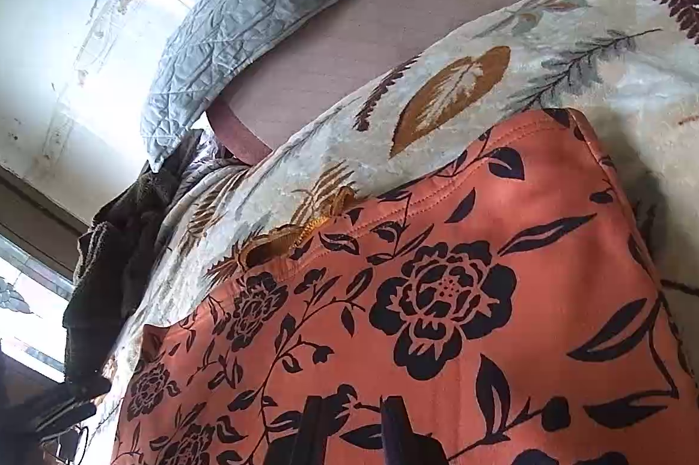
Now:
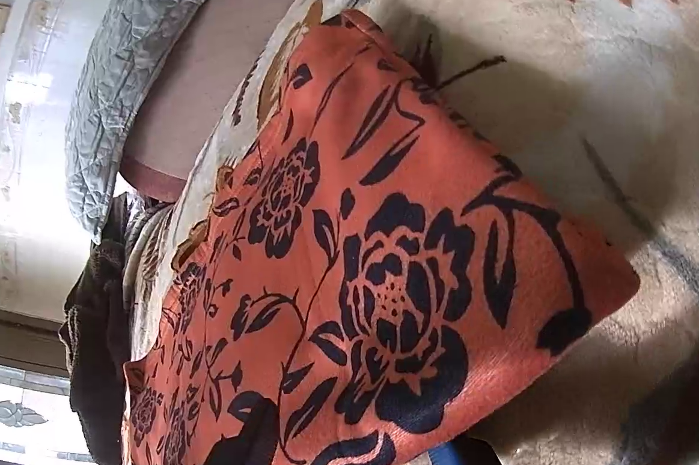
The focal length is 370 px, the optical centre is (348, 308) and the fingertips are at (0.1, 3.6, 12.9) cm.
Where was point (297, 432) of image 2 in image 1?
out of view
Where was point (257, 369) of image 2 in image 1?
out of view
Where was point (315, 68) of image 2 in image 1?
[532, 170]
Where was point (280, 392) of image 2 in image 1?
out of view
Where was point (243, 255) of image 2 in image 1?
[357, 331]
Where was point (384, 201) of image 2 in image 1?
[604, 454]
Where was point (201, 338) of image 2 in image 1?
[260, 377]
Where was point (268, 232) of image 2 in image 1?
[403, 330]
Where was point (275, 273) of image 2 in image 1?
[403, 392]
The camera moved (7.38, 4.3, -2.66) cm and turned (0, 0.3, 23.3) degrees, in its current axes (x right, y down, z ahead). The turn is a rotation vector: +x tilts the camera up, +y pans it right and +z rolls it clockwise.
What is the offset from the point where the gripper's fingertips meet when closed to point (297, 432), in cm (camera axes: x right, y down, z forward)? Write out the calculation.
In image 1: out of view, so can't triangulate
Depth ≈ 13.3 cm
Right of the camera ≈ -1.9 cm
Down from the camera ≈ 4.7 cm
Offset = (right, down, depth) − fingertips = (-1.9, 4.7, 13.3) − (0.1, 3.6, 12.9) = (-2.0, 1.1, 0.4) cm
Is that point where the fingertips would close? maybe
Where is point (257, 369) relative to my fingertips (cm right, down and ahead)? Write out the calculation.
In image 1: out of view, so can't triangulate
Depth ≈ 16.8 cm
Right of the camera = (x − centre x) × depth / focal length = (257 − 348) × 16.8 / 370 = -4.1 cm
Down from the camera = (y − centre y) × depth / focal length = (369 − 308) × 16.8 / 370 = 2.8 cm
Offset = (right, down, depth) − fingertips = (-4.1, 2.8, 16.8) − (0.1, 3.6, 12.9) = (-4.2, -0.8, 3.9) cm
Is that point where the fingertips would close? no
